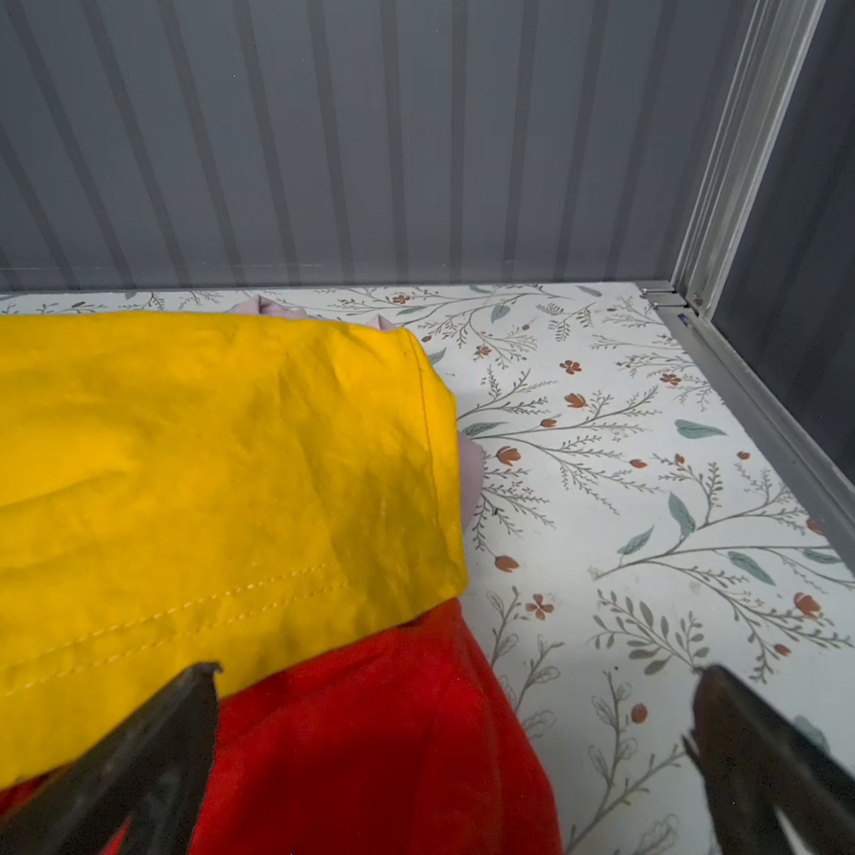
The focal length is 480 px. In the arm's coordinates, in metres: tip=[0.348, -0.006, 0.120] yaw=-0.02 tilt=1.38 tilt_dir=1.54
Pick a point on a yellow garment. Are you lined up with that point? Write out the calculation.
Yellow garment: pixel (100, 500)
Going straight down, the gripper lands at: (447, 773)
Gap right in the picture ≈ -0.087 m
Gap up in the picture ≈ 0.038 m
Picture right, in the arm's axes = (cos(yaw), sin(yaw)) = (cos(-0.02), sin(-0.02)) = (1.000, -0.020)
Picture up, in the arm's axes = (-sin(yaw), cos(yaw)) = (0.020, 1.000)
Move = gap right × picture right + gap up × picture up = -0.087 × (1.000, -0.020) + 0.038 × (0.020, 1.000) = (-0.086, 0.040) m
Target = tip + move = (0.348, -0.006) + (-0.086, 0.040) = (0.262, 0.034) m
Distance to move = √((-0.086)² + 0.040²) = 0.095 m
Lined up (within 0.02 m)? 0.095 ≥ 0.02, so no
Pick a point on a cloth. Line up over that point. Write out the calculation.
Cloth: pixel (375, 752)
Going straight down, the gripper lands at: (447, 773)
Gap right in the picture ≈ -0.018 m
Gap up in the picture ≈ 0.004 m
Picture right, in the arm's axes = (cos(yaw), sin(yaw)) = (cos(-0.02), sin(-0.02)) = (1.000, -0.020)
Picture up, in the arm's axes = (-sin(yaw), cos(yaw)) = (0.020, 1.000)
Move = gap right × picture right + gap up × picture up = -0.018 × (1.000, -0.020) + 0.004 × (0.020, 1.000) = (-0.018, 0.004) m
Target = tip + move = (0.348, -0.006) + (-0.018, 0.004) = (0.330, -0.002) m
Distance to move = √((-0.018)² + 0.004²) = 0.018 m
Lined up to begin with (within 0.02 m)? 0.018 < 0.02, so yes
